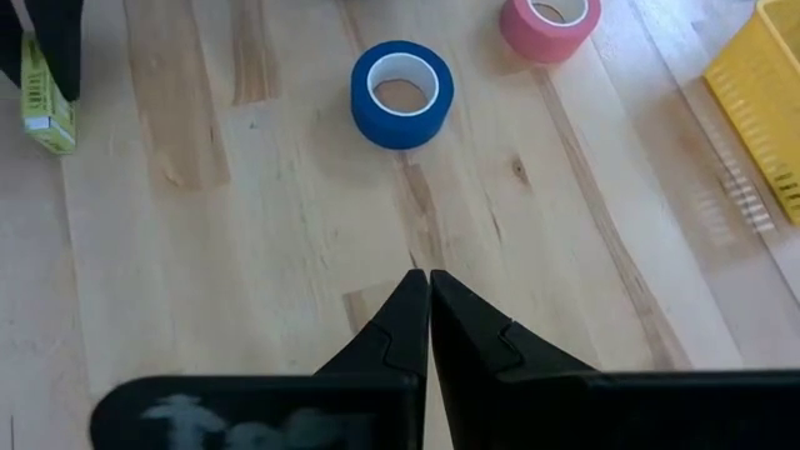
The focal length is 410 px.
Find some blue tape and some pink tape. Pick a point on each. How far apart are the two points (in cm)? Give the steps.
Blue tape: pixel (400, 93), depth ≈ 26.3 cm
Pink tape: pixel (550, 26), depth ≈ 26.0 cm
Offset in the image plane ≈ 10.5 cm
Depth offset = 26.3 - 26.0 = 0.3 cm
Distance = sqrt(offset in the image plane^2 + depth offset^2) = sqrt(10.5^2 + 0.3^2) = 10.5 cm
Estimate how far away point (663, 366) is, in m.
0.237
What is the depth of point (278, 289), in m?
0.222
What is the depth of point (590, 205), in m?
0.258
